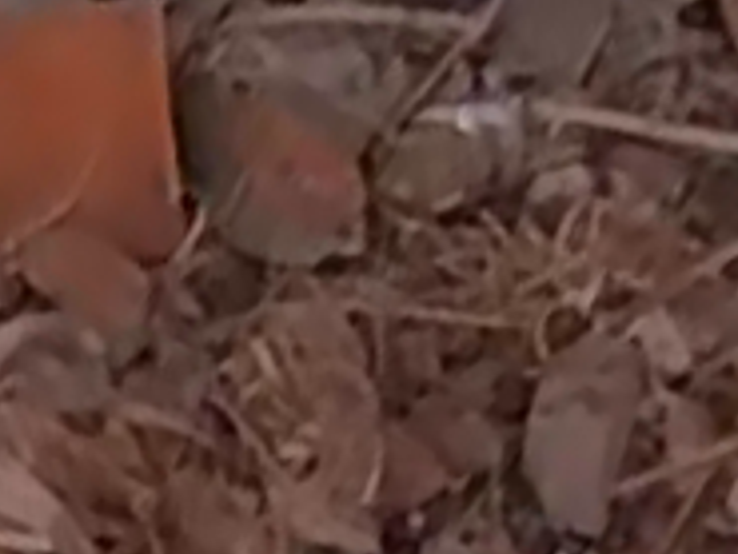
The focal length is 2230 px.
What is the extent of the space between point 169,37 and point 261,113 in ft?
0.185

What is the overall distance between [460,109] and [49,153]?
249 mm

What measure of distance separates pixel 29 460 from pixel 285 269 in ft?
0.557

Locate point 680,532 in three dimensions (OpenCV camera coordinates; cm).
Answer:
(13.9, 11.4, 102.0)

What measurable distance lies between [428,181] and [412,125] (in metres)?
0.030

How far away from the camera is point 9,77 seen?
979 mm

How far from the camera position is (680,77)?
1.198 m

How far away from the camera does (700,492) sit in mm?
1031

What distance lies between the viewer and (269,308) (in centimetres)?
101.2

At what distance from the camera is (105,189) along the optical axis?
1.018 meters

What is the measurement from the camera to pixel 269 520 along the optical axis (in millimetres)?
958

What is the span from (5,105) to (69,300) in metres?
0.095

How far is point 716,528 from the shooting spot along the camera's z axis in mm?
1025

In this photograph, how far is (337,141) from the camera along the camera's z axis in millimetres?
1074

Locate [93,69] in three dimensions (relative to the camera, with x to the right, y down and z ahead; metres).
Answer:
(-0.123, -0.093, 0.990)

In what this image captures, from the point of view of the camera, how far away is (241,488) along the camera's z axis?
3.152 feet

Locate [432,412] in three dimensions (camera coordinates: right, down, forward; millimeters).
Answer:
(29, 62, 1024)

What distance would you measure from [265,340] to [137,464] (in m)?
0.090
